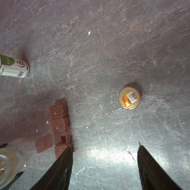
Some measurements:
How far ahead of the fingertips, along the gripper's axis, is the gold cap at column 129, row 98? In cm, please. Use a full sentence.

The axial distance from the jaws to the gold cap at column 129, row 98 is 11 cm.

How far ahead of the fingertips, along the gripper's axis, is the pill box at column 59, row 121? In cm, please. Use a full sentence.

The axial distance from the jaws to the pill box at column 59, row 121 is 13 cm.

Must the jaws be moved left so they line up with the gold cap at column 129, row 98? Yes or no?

No.

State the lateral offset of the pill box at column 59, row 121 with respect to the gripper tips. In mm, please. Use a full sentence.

The side offset from the fingertips to the pill box at column 59, row 121 works out to 98 mm left.

